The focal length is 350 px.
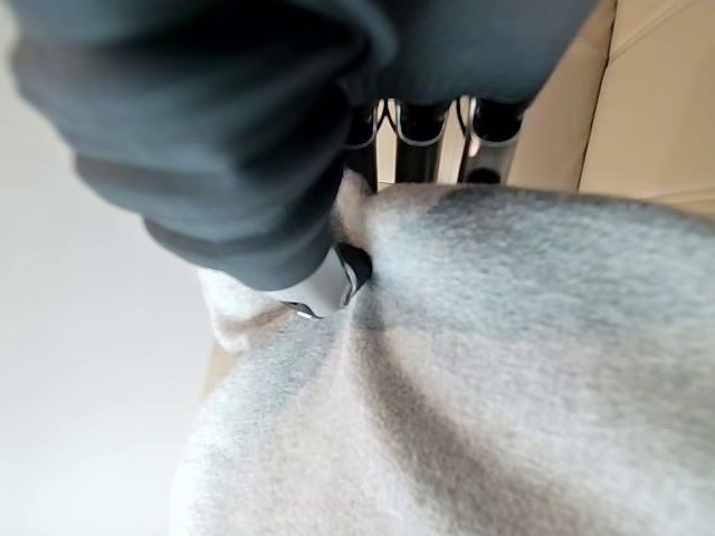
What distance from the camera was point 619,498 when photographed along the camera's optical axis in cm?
8.7

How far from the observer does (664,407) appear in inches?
3.48

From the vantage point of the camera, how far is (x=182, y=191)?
0.175ft

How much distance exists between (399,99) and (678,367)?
0.097 meters

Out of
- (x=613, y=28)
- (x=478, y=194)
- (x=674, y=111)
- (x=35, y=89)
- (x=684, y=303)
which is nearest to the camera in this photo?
(x=35, y=89)

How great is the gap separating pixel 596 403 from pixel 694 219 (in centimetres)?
5.3

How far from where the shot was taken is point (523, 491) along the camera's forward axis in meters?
0.097

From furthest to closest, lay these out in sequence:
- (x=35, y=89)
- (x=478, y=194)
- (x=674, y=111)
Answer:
(x=674, y=111) → (x=478, y=194) → (x=35, y=89)

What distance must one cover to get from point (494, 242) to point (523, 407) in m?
0.049

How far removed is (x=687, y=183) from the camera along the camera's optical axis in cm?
31.9

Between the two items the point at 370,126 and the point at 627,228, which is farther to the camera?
the point at 370,126

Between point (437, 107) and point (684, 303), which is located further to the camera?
point (437, 107)

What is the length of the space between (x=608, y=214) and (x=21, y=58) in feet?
0.402

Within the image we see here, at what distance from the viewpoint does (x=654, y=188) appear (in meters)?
0.350

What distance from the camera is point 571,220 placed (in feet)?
0.324

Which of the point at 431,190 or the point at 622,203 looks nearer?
the point at 622,203

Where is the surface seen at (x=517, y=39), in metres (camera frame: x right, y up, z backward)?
(0.033, 0.047, -0.067)

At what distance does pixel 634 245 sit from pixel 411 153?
0.250 ft

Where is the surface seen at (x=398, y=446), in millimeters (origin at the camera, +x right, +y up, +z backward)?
(18, -50, -111)

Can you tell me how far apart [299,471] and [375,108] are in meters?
0.126

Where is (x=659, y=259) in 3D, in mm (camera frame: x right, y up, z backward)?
(83, 7, -93)

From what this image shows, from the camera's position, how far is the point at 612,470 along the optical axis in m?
0.089

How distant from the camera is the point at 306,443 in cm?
12.0
